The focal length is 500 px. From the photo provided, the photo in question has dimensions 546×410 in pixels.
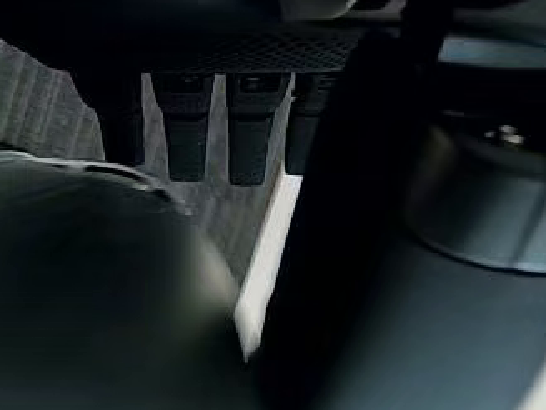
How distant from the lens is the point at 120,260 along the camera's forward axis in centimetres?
9.8

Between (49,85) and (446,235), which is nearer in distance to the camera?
(446,235)

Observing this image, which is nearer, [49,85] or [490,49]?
[490,49]

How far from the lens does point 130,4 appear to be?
0.208ft

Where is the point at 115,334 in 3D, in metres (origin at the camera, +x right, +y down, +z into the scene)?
(-0.026, 0.021, 0.083)

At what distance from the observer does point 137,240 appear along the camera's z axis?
0.107 metres

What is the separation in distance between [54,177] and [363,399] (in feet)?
0.335

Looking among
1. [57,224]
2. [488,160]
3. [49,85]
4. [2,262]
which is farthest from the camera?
[49,85]

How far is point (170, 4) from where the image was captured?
0.063 metres

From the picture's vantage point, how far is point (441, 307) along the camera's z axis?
0.064 m

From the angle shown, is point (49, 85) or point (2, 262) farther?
point (49, 85)

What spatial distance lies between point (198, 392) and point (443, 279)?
0.041m

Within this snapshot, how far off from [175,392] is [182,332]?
11 millimetres

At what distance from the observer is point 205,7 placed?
6.4cm

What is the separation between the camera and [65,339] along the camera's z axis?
7.9cm

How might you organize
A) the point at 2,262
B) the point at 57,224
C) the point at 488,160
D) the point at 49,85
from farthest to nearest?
1. the point at 49,85
2. the point at 57,224
3. the point at 2,262
4. the point at 488,160

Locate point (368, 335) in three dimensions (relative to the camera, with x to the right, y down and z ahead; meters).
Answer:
(0.012, 0.016, 0.066)

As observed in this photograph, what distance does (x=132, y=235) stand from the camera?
0.353 feet

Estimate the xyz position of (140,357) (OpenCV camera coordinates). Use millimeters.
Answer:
(-21, 24, 81)

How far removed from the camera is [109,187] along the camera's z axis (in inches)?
4.91

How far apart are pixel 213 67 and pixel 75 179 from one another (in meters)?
0.055

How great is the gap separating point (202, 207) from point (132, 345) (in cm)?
63.5

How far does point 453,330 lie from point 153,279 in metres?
0.056
